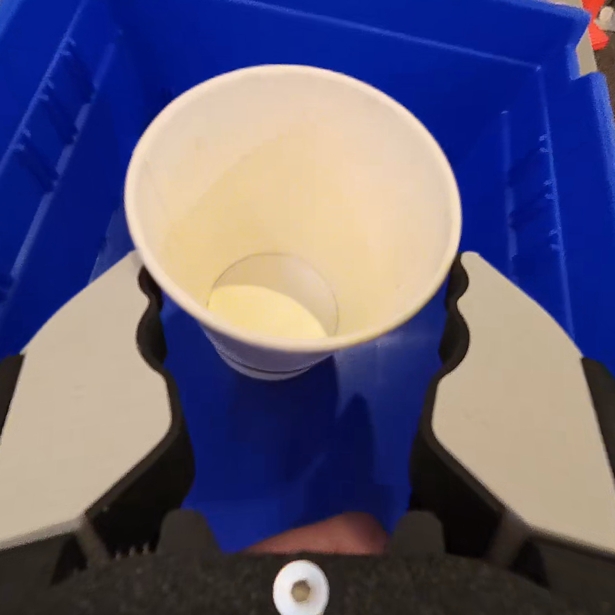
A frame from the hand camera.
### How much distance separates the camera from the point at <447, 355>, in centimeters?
10.5 centimeters

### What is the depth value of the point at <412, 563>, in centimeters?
5.4 centimeters

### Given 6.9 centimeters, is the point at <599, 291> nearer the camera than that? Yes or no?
No

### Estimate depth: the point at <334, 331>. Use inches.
7.0 inches

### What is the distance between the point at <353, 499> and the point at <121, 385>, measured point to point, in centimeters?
14.8 centimeters

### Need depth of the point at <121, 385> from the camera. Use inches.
3.2 inches

